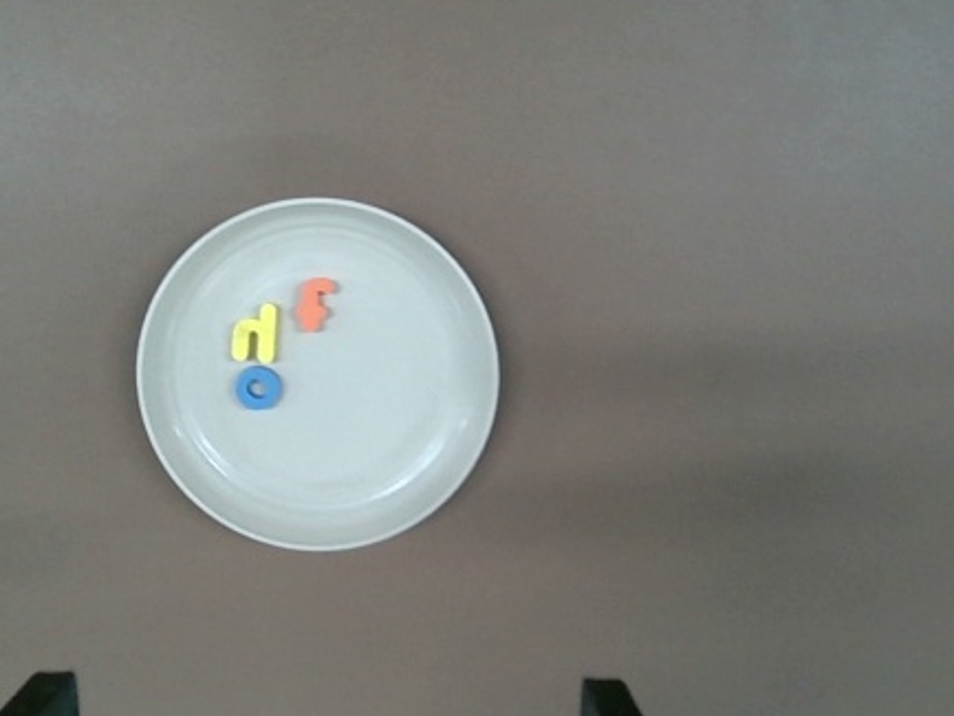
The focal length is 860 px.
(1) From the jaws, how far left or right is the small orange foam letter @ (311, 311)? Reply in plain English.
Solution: Laterally, the small orange foam letter @ (311, 311) lies away from the gripper tips by 3.2 centimeters to the left.
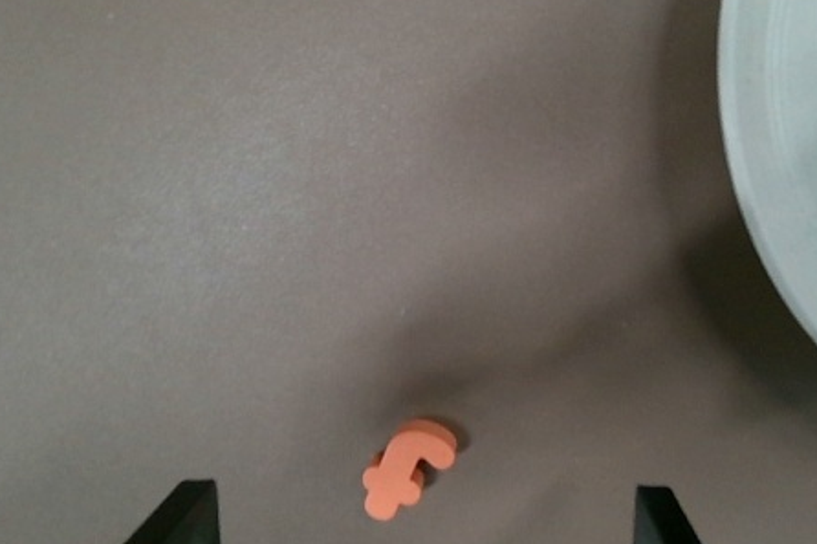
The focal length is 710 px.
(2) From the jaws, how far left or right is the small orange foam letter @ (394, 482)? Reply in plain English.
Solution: Laterally, the small orange foam letter @ (394, 482) lies away from the gripper tips by 1.2 centimeters to the left.
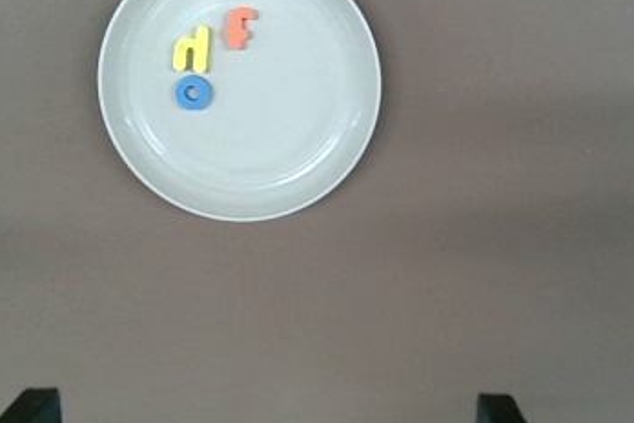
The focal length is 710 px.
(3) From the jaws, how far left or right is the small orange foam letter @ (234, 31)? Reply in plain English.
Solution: Laterally, the small orange foam letter @ (234, 31) lies away from the gripper tips by 4.9 centimeters to the left.
